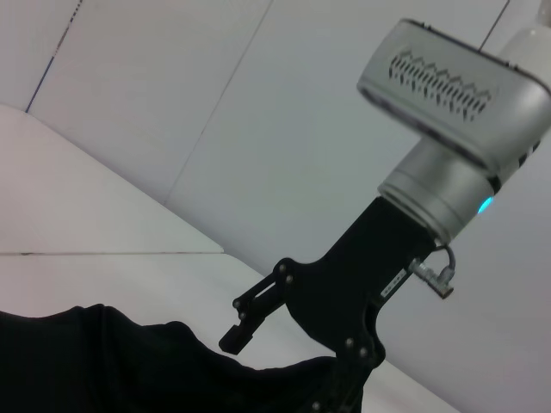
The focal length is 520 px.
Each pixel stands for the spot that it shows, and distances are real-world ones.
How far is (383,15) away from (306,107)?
0.20 meters

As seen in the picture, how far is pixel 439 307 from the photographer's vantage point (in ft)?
2.82

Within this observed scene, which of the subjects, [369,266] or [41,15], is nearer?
[369,266]

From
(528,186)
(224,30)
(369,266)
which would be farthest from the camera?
(224,30)

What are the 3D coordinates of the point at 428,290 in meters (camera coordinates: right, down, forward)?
(0.260, 0.132, 0.865)

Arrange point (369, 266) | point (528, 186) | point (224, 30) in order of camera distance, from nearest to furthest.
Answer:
1. point (369, 266)
2. point (528, 186)
3. point (224, 30)

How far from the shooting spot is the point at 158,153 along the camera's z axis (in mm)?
1052

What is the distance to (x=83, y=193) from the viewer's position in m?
0.82

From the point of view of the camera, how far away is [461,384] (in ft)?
2.76

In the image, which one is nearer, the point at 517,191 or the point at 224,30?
the point at 517,191

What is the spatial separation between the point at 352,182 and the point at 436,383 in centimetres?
35.6

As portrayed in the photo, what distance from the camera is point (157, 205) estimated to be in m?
1.01

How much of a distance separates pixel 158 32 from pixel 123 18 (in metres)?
0.09

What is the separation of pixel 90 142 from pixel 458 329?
79.4 centimetres

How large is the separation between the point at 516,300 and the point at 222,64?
66.2 centimetres

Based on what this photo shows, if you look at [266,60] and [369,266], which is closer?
[369,266]

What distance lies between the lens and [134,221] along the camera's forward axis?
0.83 m

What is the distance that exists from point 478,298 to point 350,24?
0.51 metres

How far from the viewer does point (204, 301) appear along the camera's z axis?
66.6cm

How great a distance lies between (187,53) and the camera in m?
1.04

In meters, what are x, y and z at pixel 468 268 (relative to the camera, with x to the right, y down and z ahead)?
(0.319, 0.095, 0.847)

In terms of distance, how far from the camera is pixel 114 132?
3.558ft

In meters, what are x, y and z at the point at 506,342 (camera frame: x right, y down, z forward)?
(0.368, 0.207, 0.824)
